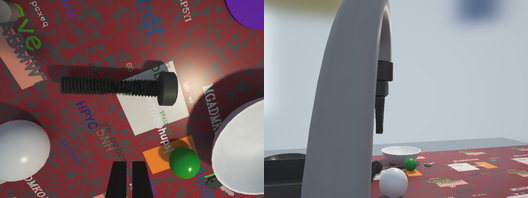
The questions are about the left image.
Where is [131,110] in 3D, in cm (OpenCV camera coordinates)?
(-0.1, 1.4, 24.5)

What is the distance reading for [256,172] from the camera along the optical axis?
26.7 centimetres

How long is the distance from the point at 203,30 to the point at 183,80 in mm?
59

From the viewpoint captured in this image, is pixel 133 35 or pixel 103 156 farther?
pixel 103 156

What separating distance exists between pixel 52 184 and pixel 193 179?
21.0 cm

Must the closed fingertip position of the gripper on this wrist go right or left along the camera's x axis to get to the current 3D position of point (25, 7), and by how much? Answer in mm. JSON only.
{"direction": "left", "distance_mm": 106}

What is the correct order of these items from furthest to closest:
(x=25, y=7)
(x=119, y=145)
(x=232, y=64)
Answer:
(x=119, y=145)
(x=232, y=64)
(x=25, y=7)

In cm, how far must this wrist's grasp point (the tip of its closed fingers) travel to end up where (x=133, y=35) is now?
14.7

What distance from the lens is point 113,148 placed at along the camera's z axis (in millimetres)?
266

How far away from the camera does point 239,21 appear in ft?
0.679

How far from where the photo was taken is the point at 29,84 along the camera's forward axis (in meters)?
0.226

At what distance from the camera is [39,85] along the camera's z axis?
0.227 metres

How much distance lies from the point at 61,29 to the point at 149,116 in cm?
14.4

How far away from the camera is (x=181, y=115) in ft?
0.827

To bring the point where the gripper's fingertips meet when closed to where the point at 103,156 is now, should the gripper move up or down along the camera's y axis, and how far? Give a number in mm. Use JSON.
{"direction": "down", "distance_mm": 36}

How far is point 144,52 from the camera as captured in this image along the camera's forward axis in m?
0.219

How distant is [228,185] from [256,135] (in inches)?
3.14

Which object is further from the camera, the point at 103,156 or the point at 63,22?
the point at 103,156

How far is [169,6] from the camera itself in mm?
202

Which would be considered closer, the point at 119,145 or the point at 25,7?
the point at 25,7

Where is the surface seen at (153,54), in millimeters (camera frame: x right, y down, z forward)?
(24, -51, 220)

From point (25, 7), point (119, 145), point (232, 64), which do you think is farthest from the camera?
point (119, 145)

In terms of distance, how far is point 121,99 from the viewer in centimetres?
23.9

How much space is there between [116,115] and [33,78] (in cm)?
10.7

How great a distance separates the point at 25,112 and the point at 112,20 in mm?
154

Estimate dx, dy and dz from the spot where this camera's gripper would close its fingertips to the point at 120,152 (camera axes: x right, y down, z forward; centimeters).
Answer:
(-1.4, 2.9, 15.2)

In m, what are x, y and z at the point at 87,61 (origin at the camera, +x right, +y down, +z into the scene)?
(-0.050, -0.043, 0.219)
